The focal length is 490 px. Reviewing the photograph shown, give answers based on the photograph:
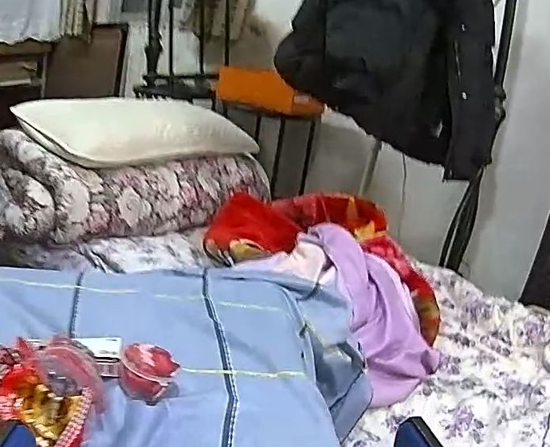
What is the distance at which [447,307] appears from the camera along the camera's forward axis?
1.09 meters

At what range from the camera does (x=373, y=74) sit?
92.9 cm

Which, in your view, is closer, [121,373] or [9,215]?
[121,373]

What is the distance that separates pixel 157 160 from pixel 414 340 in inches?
33.08

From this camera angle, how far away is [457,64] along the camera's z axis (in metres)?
1.08

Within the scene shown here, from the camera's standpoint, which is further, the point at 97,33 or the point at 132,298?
the point at 97,33

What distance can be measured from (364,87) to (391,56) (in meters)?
0.09

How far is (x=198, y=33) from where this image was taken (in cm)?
207.4

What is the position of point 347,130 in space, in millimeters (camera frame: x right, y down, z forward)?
(273, -348, 1795)

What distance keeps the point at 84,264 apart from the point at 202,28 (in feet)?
4.58

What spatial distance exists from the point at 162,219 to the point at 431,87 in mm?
761

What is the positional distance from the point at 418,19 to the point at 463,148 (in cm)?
33.2

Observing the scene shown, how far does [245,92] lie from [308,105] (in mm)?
224

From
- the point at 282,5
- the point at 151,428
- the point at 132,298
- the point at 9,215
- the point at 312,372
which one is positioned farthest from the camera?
the point at 282,5

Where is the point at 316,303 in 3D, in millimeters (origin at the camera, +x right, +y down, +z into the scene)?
(59, 111, 684)

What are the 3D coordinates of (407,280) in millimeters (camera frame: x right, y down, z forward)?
(299, 122, 1074)

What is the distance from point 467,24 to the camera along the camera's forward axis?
1.07 metres

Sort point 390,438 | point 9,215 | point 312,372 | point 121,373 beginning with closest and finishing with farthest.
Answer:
point 121,373 → point 312,372 → point 390,438 → point 9,215

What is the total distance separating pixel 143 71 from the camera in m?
2.53

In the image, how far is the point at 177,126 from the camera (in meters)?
1.39

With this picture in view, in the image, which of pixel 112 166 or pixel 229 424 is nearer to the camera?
pixel 229 424

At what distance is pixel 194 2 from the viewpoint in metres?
2.04

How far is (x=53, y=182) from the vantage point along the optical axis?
3.539ft
